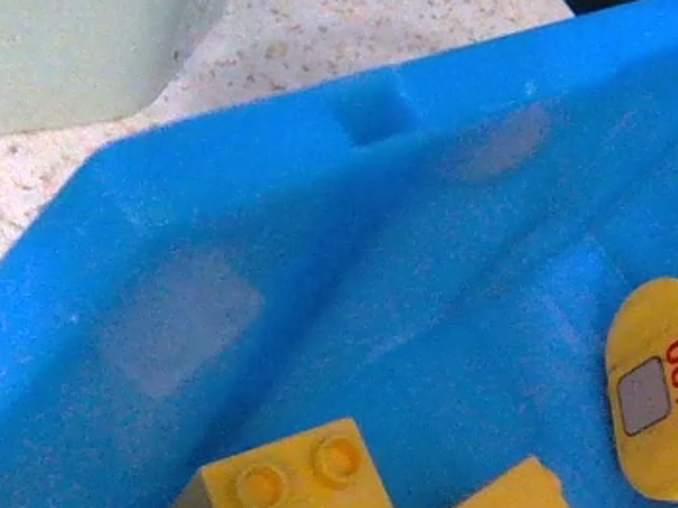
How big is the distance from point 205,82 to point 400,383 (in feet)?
0.357

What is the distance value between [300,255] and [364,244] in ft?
0.047

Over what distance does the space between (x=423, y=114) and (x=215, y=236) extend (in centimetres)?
3.0

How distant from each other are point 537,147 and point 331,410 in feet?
0.297

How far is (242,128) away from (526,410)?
0.510 ft

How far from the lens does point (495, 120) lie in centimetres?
10.0

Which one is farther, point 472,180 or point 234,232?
point 472,180

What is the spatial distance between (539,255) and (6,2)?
0.491ft

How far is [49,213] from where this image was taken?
0.249ft

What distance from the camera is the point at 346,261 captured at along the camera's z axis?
0.371 feet

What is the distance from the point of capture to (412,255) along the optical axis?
13.5cm

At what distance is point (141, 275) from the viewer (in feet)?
0.248

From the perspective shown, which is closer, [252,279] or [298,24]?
[252,279]

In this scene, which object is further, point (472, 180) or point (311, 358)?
point (311, 358)

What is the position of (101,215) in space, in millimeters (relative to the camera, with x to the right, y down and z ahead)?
(-22, -3, 73)

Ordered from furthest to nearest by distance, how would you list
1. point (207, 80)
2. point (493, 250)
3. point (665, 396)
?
point (207, 80)
point (665, 396)
point (493, 250)

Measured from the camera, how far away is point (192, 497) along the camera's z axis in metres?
0.135

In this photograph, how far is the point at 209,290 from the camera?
0.089 metres

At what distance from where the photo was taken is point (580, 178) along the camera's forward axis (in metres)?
0.165

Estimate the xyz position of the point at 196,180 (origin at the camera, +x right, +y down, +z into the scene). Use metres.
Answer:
(-0.014, -0.007, 0.075)

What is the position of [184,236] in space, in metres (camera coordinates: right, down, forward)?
(-0.015, -0.002, 0.075)

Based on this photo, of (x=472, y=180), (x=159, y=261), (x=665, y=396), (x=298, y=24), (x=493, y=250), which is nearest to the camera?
(x=159, y=261)

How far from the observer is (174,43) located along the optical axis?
0.690ft
